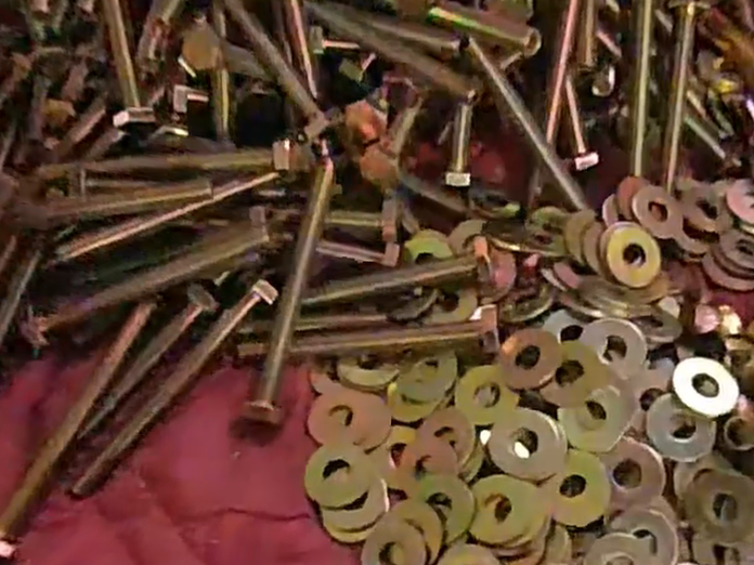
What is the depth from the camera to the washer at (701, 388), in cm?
28.6
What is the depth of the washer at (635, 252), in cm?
31.8
